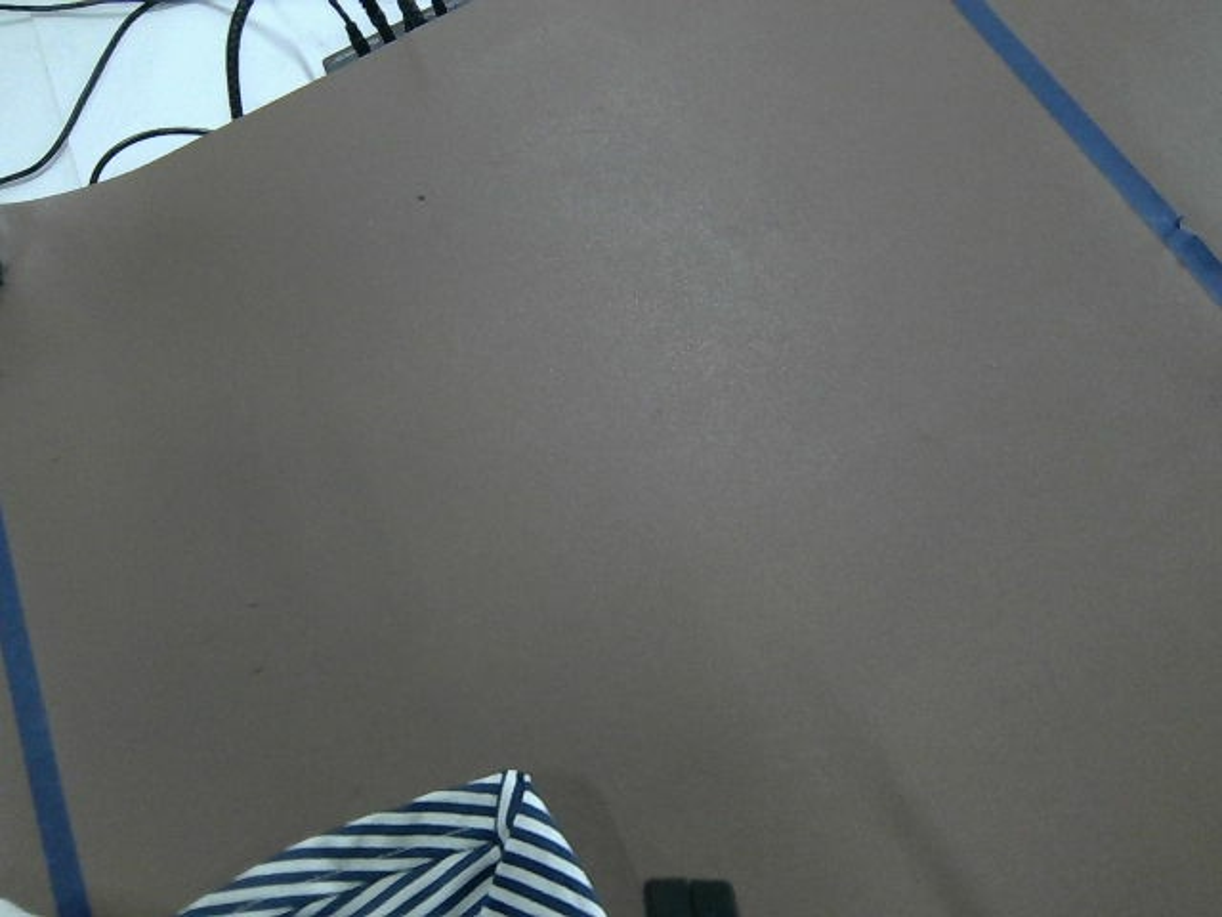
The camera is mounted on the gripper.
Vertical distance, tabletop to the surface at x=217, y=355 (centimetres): 0.0
